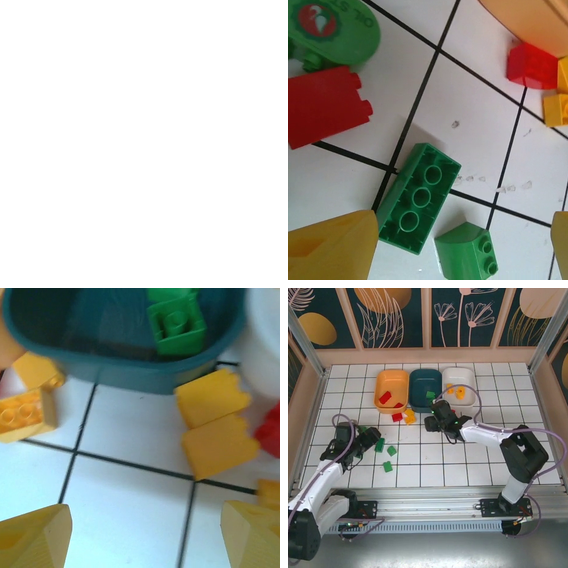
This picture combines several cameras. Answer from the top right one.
To line the gripper up with the long green brick at (419, 197), it needs to move 2.9 centimeters to the left.
The gripper's remaining advance to be level with the long green brick at (419, 197) is 5.6 centimeters.
